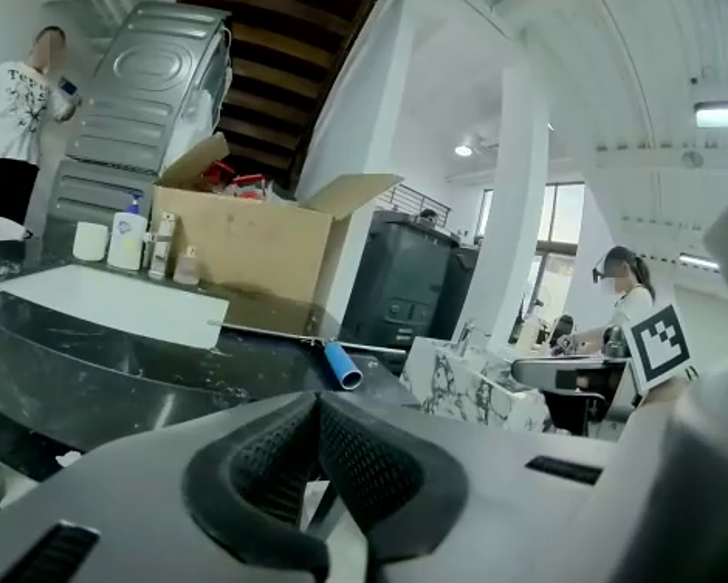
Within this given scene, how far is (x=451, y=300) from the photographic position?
5.491 feet

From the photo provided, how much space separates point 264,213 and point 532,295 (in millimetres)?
1799

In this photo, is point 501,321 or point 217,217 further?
point 501,321

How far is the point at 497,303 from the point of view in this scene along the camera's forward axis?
1.272 meters

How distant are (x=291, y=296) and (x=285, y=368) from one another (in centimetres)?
44.3

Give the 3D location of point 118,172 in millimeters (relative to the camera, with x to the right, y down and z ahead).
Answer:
(-917, -461, 528)

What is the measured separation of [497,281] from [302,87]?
80.23 inches

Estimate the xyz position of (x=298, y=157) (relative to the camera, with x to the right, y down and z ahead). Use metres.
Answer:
(-0.647, -1.415, 2.167)

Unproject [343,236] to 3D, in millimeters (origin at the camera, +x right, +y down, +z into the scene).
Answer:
(-88, -244, 1017)

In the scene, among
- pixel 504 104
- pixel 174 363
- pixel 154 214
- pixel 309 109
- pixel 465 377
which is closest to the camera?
pixel 174 363

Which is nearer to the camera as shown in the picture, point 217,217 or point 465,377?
point 217,217

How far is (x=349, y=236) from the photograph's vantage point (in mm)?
1000

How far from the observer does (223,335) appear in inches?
12.79

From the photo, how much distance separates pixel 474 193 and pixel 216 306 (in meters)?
3.820

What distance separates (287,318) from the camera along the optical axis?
522 mm

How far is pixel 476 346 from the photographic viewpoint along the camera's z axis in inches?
46.09

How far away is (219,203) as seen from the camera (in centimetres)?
53.5

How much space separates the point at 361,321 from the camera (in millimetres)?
1261

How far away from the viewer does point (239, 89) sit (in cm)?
143.9

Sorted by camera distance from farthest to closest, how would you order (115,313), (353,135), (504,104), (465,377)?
(504,104) > (353,135) > (465,377) > (115,313)

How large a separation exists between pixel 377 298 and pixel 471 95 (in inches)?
102.31

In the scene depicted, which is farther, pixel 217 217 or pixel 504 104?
pixel 504 104

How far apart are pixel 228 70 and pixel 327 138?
907 millimetres
